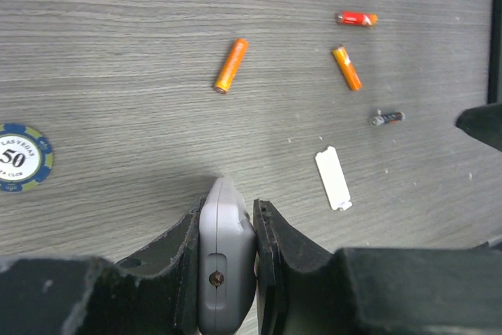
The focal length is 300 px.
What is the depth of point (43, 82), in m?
0.181
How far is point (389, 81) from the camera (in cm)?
31.0
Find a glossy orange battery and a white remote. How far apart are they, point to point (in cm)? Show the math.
Glossy orange battery: at (241, 45), depth ~ 22.7 cm
White remote: at (226, 230), depth ~ 10.3 cm
Difference in the image plane ~ 11.4 cm
Depth difference = 22.7 - 10.3 = 12.4 cm
Straight-line distance = sqrt(difference in the image plane**2 + depth difference**2) = sqrt(11.4**2 + 12.4**2) = 16.8 cm
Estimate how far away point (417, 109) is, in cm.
33.3
